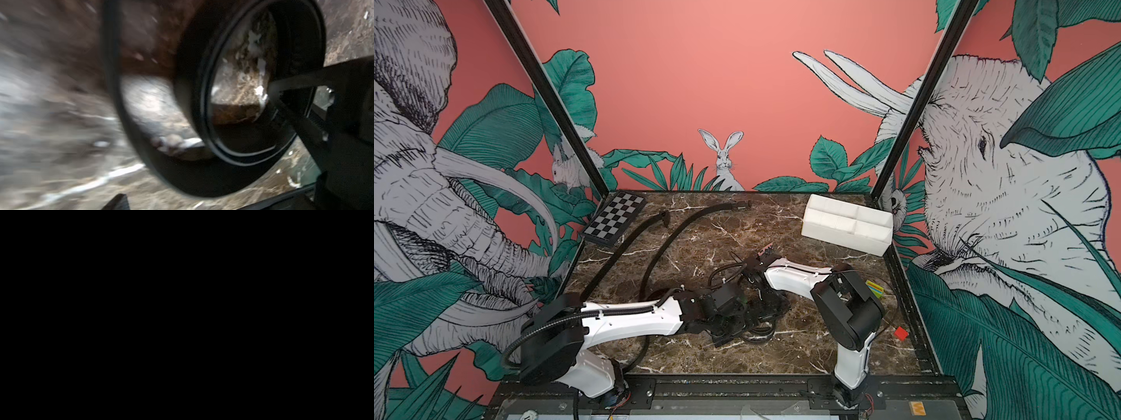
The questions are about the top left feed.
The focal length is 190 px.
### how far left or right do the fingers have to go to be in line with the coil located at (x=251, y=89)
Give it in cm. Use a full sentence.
For the fingers to line up with the coil located at (x=251, y=89), the hand should shift 3.4 cm to the right.

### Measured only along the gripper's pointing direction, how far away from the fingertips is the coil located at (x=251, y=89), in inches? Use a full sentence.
The along-axis distance from the fingertips to the coil located at (x=251, y=89) works out to 3.1 in.

